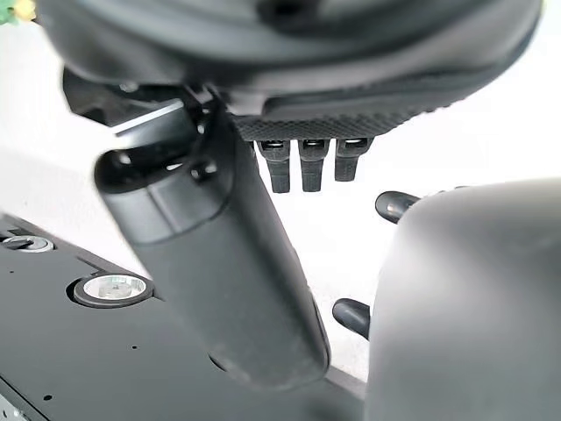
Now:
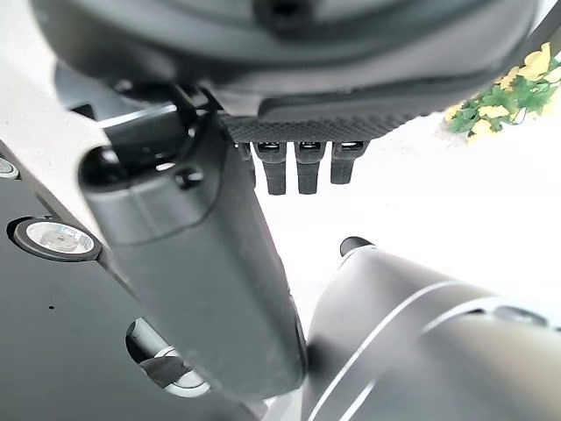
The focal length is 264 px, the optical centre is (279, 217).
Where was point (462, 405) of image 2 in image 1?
out of view
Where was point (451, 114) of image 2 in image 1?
hidden
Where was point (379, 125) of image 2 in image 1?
on the gripper
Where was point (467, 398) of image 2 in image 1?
out of view
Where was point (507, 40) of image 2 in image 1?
on the gripper
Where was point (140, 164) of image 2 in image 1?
on the gripper
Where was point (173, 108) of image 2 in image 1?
moved
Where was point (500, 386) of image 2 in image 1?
out of view
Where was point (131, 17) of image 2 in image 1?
on the gripper
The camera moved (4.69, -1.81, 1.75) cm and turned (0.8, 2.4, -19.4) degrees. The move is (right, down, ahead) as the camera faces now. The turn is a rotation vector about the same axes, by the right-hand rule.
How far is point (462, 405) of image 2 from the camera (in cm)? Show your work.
In image 1: out of view, so can't triangulate
Estimated depth ≈ 6.7 cm
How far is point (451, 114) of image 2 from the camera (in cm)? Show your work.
In image 1: hidden, so can't triangulate
Estimated depth ≈ 48.0 cm
